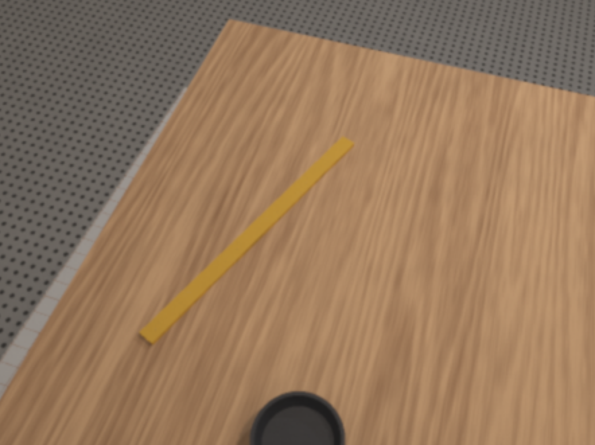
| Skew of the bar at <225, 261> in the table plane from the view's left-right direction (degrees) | 51 |
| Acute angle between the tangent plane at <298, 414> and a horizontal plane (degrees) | 0 |
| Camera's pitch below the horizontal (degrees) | 56 |
